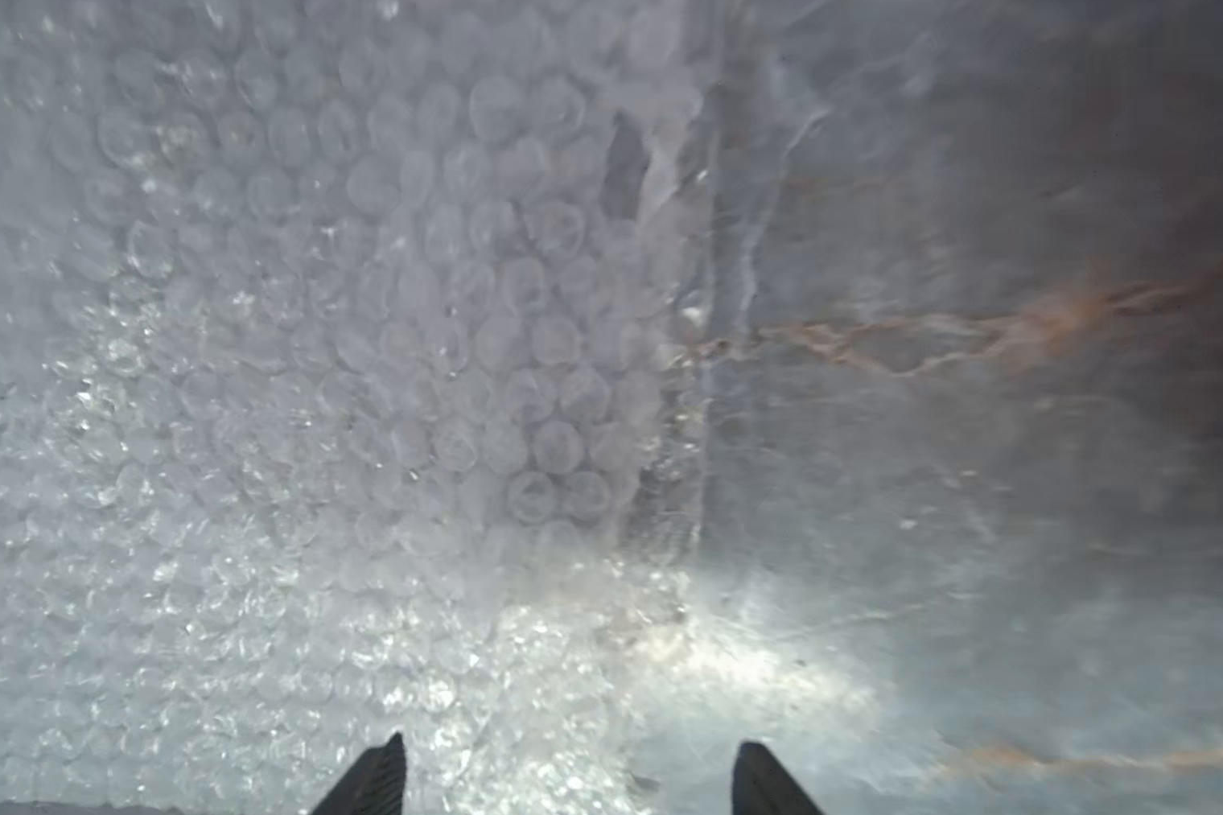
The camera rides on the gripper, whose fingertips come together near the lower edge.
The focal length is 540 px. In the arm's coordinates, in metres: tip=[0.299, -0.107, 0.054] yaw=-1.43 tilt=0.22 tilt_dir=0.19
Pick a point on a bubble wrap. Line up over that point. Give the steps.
Bubble wrap: at (225, 309)
Spot straight below the gripper: (547, 638)
Gap right in the picture ≈ -0.070 m
Gap up in the picture ≈ 0.076 m
Picture right, in the arm's axes = (cos(yaw), sin(yaw)) = (cos(-1.43), sin(-1.43)) = (0.140, -0.990)
Picture up, in the arm's axes = (-sin(yaw), cos(yaw)) = (0.990, 0.140)
Move = gap right * picture right + gap up * picture up = -0.070 * (0.140, -0.990) + 0.076 * (0.990, 0.140) = (0.065, 0.080) m
Goal = tip + move = (0.299, -0.107) + (0.065, 0.080) = (0.364, -0.027) m
Length of the move = sqrt(0.065^2 + 0.080^2) = 0.103 m
Lined up before moving (within 0.02 m)? 0.103 >= 0.02, so no
